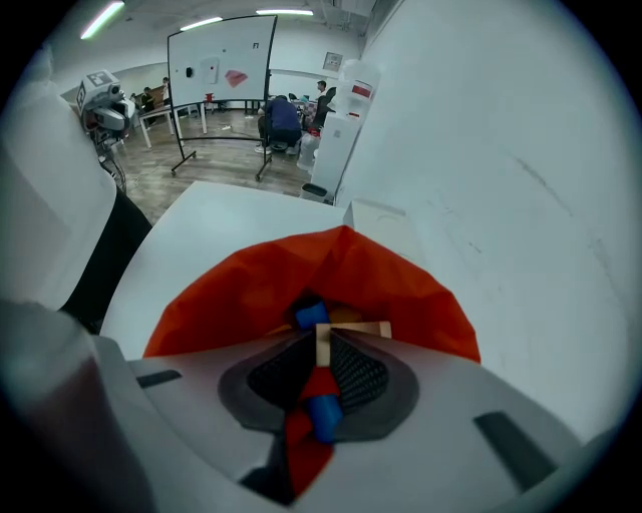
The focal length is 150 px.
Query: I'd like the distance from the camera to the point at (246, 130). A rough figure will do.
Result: 2435 mm
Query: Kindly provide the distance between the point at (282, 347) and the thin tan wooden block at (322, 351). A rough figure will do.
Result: 39 mm
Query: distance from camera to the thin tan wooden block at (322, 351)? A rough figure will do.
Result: 103 mm
